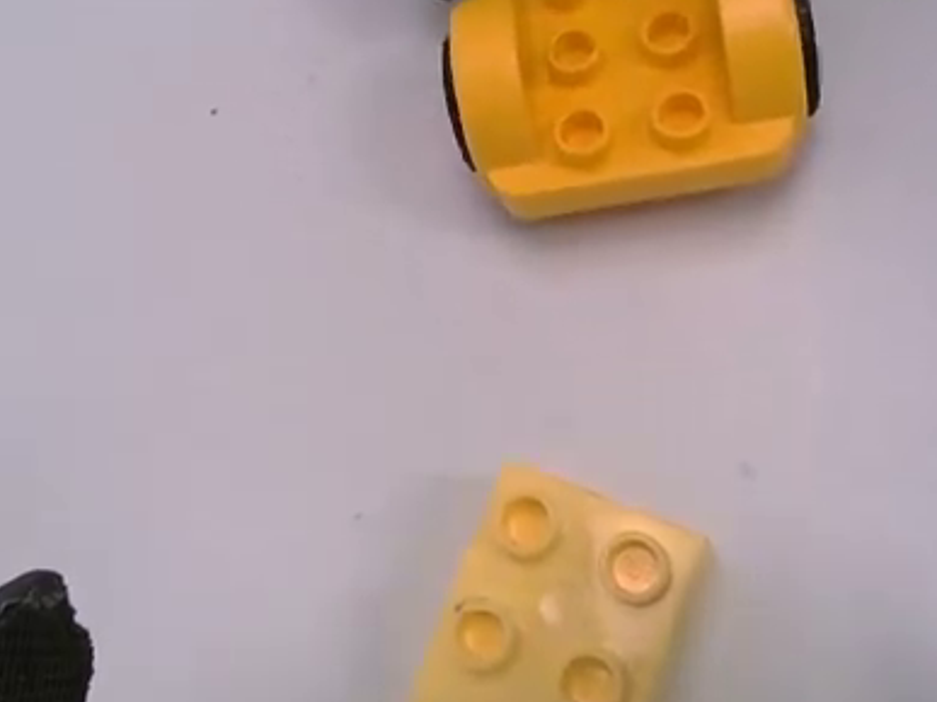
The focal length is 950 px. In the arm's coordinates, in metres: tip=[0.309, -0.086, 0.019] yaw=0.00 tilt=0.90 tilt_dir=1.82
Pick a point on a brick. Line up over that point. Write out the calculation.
Brick: pixel (558, 662)
Where the gripper would land: (610, 644)
Gap right in the image ≈ -0.007 m
Gap up in the image ≈ -0.002 m
Image right, in the arm's axes = (cos(yaw), sin(yaw)) = (cos(0.00), sin(0.00)) = (1.000, 0.000)
Image up, in the arm's axes = (-sin(yaw), cos(yaw)) = (0.000, 1.000)
Move = gap right × image right + gap up × image up = -0.007 × (1.000, 0.000) + (-0.002) × (0.000, 1.000) = (-0.007, -0.002) m
Target = tip + move = (0.309, -0.086) + (-0.007, -0.002) = (0.302, -0.088) m
Length of the move = √((-0.007)² + (-0.002)²) = 0.007 m
Already lined up (within 0.02 m)? 0.007 < 0.02, so yes
